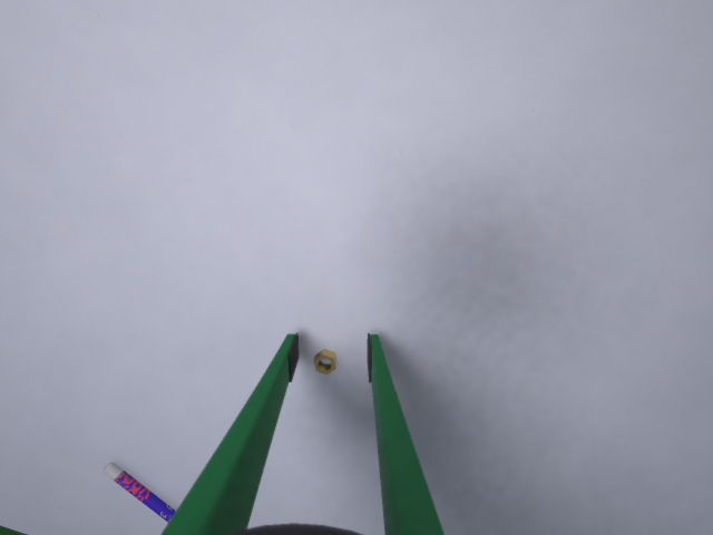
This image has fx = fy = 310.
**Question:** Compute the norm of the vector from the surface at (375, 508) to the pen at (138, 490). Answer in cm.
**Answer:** 17.8 cm.

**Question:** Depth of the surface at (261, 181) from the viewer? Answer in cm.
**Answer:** 16.5 cm.

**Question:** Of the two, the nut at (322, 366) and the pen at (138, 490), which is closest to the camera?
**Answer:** The nut.

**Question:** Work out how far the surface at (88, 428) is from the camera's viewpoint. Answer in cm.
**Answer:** 22.1 cm.

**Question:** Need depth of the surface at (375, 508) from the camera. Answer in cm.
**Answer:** 23.1 cm.

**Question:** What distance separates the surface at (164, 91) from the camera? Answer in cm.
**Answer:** 15.4 cm.

